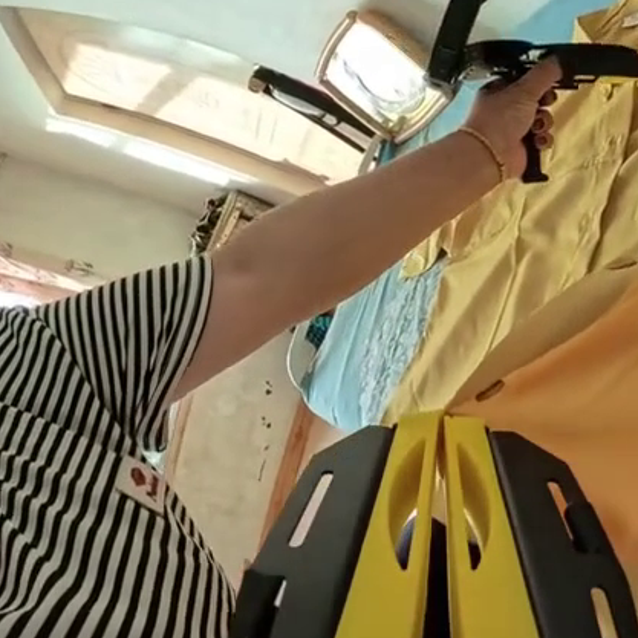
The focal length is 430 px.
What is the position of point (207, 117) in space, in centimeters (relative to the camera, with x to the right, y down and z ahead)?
(-72.5, -124.4, 256.5)

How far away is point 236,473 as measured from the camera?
4.056m

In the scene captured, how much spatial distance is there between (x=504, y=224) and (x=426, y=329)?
232 mm

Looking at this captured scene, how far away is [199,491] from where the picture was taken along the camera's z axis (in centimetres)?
396.1

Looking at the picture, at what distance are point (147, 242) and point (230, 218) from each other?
4.306ft

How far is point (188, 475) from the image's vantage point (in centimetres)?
395.6

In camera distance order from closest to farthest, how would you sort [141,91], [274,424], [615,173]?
[615,173] → [141,91] → [274,424]

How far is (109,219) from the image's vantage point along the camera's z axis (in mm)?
4011

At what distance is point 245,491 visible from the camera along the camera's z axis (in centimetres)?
405.5

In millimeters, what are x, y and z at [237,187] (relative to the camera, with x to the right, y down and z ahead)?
(-627, -986, 3233)

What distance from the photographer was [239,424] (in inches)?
161.69

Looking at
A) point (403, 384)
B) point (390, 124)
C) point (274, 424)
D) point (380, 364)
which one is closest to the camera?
point (403, 384)

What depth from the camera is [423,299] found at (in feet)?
2.868

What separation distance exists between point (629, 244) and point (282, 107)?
6.946ft

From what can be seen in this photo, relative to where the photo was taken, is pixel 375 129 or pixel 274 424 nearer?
pixel 375 129

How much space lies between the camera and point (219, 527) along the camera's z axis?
13.008 ft

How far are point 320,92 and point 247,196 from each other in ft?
5.119

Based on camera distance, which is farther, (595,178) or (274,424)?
(274,424)

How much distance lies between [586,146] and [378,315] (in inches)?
26.68

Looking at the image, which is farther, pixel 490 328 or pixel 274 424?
pixel 274 424

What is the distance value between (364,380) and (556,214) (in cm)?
61.9

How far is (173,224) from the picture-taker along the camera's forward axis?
4108mm

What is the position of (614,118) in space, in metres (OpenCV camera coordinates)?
(0.375, -0.304, 0.473)
